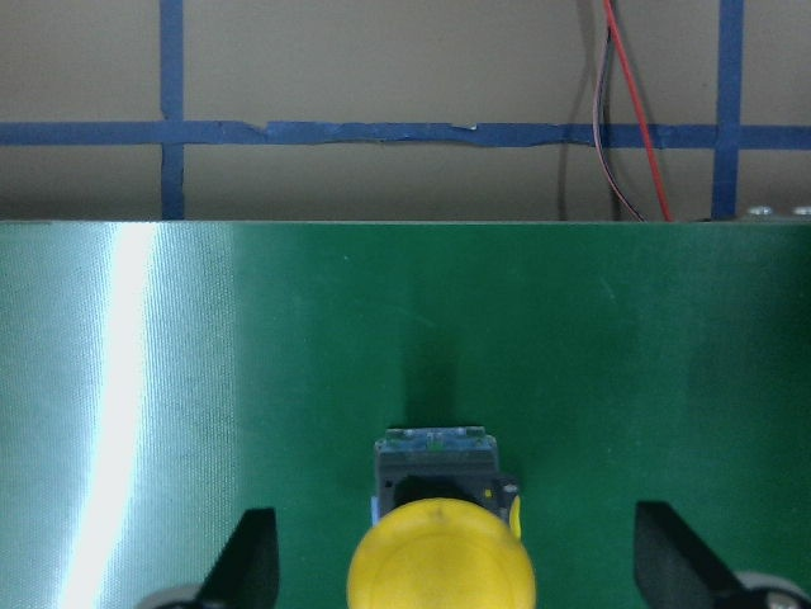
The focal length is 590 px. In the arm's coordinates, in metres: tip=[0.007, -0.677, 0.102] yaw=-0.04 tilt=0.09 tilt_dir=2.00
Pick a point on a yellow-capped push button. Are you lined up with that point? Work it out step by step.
Yellow-capped push button: at (442, 556)
Spot straight below the gripper: (452, 521)
Gap right in the picture ≈ -0.003 m
Gap up in the picture ≈ 0.001 m
Picture right, in the arm's axes = (cos(yaw), sin(yaw)) = (cos(-0.04), sin(-0.04)) = (0.999, -0.040)
Picture up, in the arm's axes = (-sin(yaw), cos(yaw)) = (0.040, 0.999)
Move = gap right × picture right + gap up × picture up = -0.003 × (0.999, -0.040) + 0.001 × (0.040, 0.999) = (-0.003, 0.001) m
Goal = tip + move = (0.007, -0.677) + (-0.003, 0.001) = (0.004, -0.676) m
Length of the move = √((-0.003)² + 0.001²) = 0.003 m
Lined up (within 0.02 m)? 0.003 < 0.02, so yes
